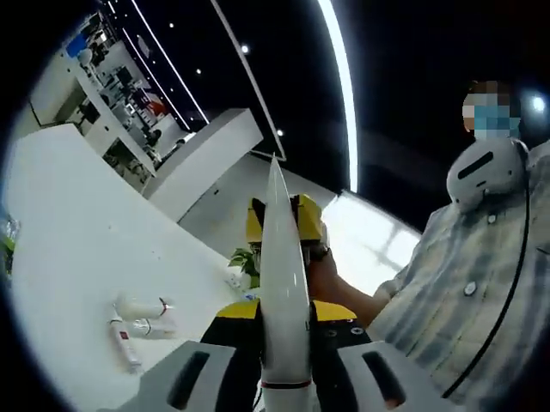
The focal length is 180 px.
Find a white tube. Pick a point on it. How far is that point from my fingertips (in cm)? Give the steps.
Where the fingertips would meet: pixel (279, 287), depth ≈ 12.4 cm
White tube: pixel (283, 282), depth ≈ 9.9 cm
Forward = object depth − fingertip depth = 9.9 − 12.4 = -2.5 cm
Right of the fingertips ≈ 0.3 cm
Down from the fingertips ≈ -1.3 cm
Distance = √(forward² + right² + down²) = √((-2.5)² + 0.3² + (-1.3)²) = 2.8 cm
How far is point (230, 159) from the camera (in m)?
2.851
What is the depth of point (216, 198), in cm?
343.5
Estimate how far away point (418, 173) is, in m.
1.713
